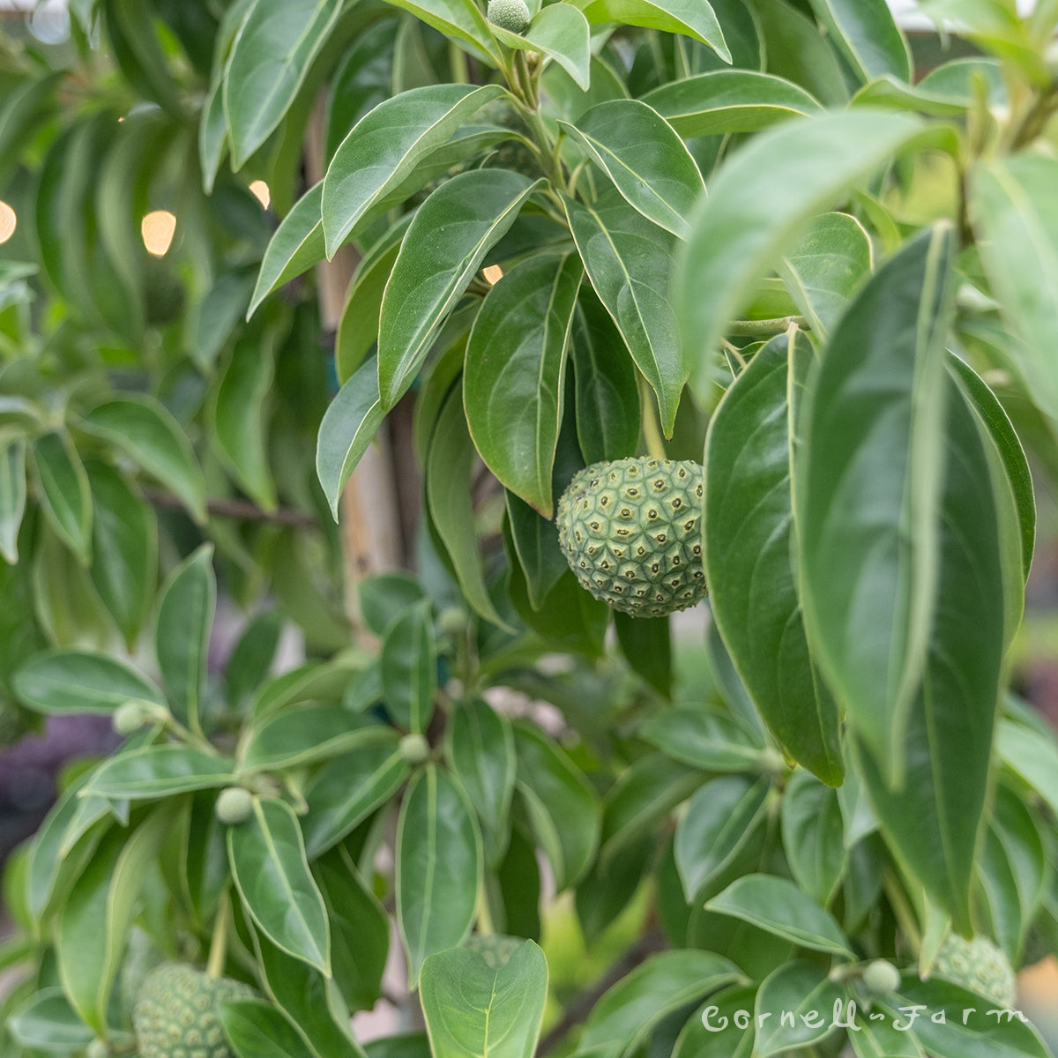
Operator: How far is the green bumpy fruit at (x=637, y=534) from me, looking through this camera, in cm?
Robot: 25.4 centimeters from the camera.
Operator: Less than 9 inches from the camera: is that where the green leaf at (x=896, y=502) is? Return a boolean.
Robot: true
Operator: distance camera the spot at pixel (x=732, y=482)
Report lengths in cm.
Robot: 22.3 centimeters.
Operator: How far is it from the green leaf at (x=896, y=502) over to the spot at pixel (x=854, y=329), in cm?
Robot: I'd say 2.4 centimeters.
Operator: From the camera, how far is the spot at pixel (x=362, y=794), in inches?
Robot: Its depth is about 13.2 inches.
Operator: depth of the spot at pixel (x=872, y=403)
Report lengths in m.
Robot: I'd estimate 0.185 meters.
